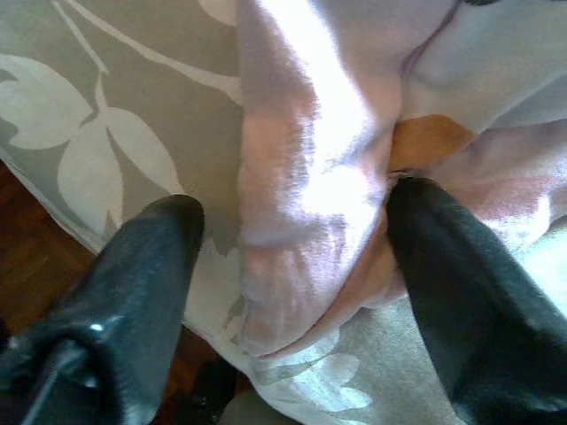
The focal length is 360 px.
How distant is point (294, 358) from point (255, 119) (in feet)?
0.26

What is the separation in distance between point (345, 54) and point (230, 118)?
41mm

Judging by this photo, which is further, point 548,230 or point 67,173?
point 67,173

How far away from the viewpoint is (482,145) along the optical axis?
0.09 m

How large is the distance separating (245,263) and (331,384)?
0.06 metres

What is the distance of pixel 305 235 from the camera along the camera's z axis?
77 mm

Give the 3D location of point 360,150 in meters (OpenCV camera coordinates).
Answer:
(0.018, -0.013, 0.077)

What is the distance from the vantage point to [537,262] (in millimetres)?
98

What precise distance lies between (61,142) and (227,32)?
68mm

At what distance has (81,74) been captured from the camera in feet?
0.36

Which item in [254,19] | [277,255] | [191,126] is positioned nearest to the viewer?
[254,19]

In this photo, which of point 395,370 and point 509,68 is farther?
point 395,370

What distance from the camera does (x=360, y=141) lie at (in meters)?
0.07

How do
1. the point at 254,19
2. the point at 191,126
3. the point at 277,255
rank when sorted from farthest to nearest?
the point at 191,126 → the point at 277,255 → the point at 254,19

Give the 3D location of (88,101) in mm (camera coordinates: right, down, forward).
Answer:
(-61, -34, 112)

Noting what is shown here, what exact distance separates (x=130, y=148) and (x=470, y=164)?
0.323 ft

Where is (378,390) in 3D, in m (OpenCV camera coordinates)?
(0.032, 0.058, 0.112)

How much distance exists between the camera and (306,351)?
0.366ft

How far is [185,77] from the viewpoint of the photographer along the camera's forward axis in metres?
0.10

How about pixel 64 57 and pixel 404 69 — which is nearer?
pixel 404 69

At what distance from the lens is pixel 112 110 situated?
0.11 metres

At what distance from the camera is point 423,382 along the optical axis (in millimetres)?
107
